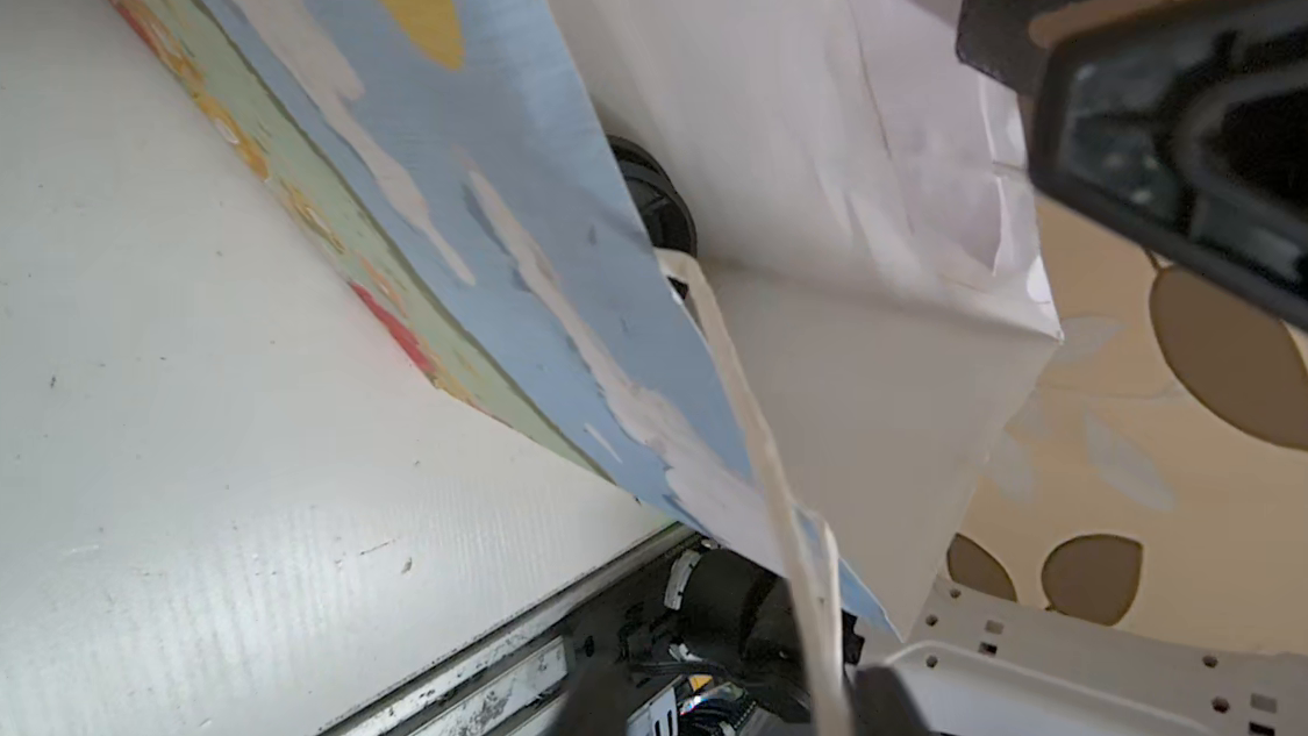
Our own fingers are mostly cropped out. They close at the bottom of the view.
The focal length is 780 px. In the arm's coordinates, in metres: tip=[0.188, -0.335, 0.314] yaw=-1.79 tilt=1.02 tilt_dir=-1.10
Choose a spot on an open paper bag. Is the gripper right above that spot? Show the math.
Open paper bag: pixel (404, 141)
Going straight down, the gripper lands at: (74, 489)
Error right in the image ≈ 0.009 m
Error up in the image ≈ 0.086 m
Image right, in the arm's axes = (cos(yaw), sin(yaw)) = (cos(-1.79), sin(-1.79)) = (-0.217, -0.976)
Image up, in the arm's axes = (-sin(yaw), cos(yaw)) = (0.976, -0.217)
Move = error right · image right + error up · image up = 0.009 · (-0.217, -0.976) + 0.086 · (0.976, -0.217) = (0.082, -0.027) m
Goal = tip + move = (0.188, -0.335) + (0.082, -0.027) = (0.270, -0.362) m
Distance to move = √(0.082² + (-0.027)²) = 0.086 m
Lined up (within 0.02 m)? 0.086 ≥ 0.02, so no
